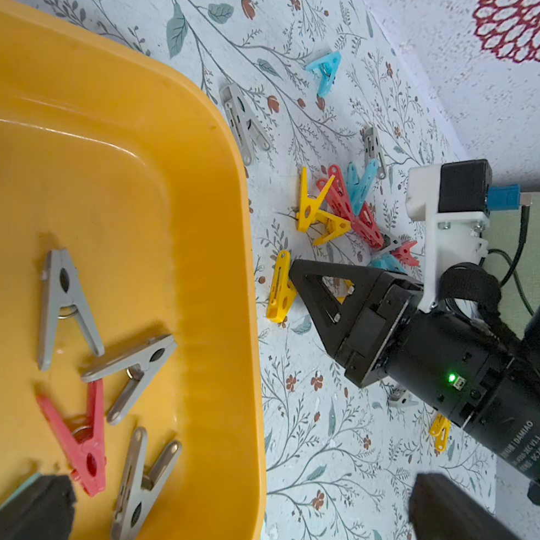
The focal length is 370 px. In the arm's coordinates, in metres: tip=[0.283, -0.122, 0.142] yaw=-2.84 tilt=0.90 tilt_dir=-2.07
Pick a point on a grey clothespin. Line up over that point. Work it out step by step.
Grey clothespin: pixel (62, 289)
Spot straight below the gripper: (79, 411)
Offset right in the picture ≈ -0.012 m
Offset up in the picture ≈ 0.058 m
Picture right, in the arm's axes = (cos(yaw), sin(yaw)) = (cos(-2.84), sin(-2.84)) = (-0.955, -0.297)
Picture up, in the arm's axes = (-sin(yaw), cos(yaw)) = (0.297, -0.955)
Move = offset right × picture right + offset up × picture up = -0.012 × (-0.955, -0.297) + 0.058 × (0.297, -0.955) = (0.029, -0.052) m
Goal = tip + move = (0.283, -0.122) + (0.029, -0.052) = (0.312, -0.174) m
Length of the move = √(0.029² + (-0.052)²) = 0.060 m
Lined up before the move (within 0.02 m)? 0.060 ≥ 0.02, so no
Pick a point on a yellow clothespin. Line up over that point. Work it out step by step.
Yellow clothespin: pixel (282, 291)
Spot straight below the gripper: (79, 411)
Offset right in the picture ≈ 0.149 m
Offset up in the picture ≈ 0.067 m
Picture right, in the arm's axes = (cos(yaw), sin(yaw)) = (cos(-2.84), sin(-2.84)) = (-0.955, -0.297)
Picture up, in the arm's axes = (-sin(yaw), cos(yaw)) = (0.297, -0.955)
Move = offset right × picture right + offset up × picture up = 0.149 × (-0.955, -0.297) + 0.067 × (0.297, -0.955) = (-0.122, -0.108) m
Goal = tip + move = (0.283, -0.122) + (-0.122, -0.108) = (0.161, -0.230) m
Length of the move = √((-0.122)² + (-0.108)²) = 0.163 m
Lined up before the move (within 0.02 m)? 0.163 ≥ 0.02, so no
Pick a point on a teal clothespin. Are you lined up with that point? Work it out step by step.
Teal clothespin: pixel (326, 64)
Spot straight below the gripper: (79, 411)
Offset right in the picture ≈ 0.227 m
Offset up in the picture ≈ 0.290 m
Picture right, in the arm's axes = (cos(yaw), sin(yaw)) = (cos(-2.84), sin(-2.84)) = (-0.955, -0.297)
Picture up, in the arm's axes = (-sin(yaw), cos(yaw)) = (0.297, -0.955)
Move = offset right × picture right + offset up × picture up = 0.227 × (-0.955, -0.297) + 0.290 × (0.297, -0.955) = (-0.131, -0.344) m
Goal = tip + move = (0.283, -0.122) + (-0.131, -0.344) = (0.152, -0.466) m
Length of the move = √((-0.131)² + (-0.344)²) = 0.368 m
Lined up (within 0.02 m)? 0.368 ≥ 0.02, so no
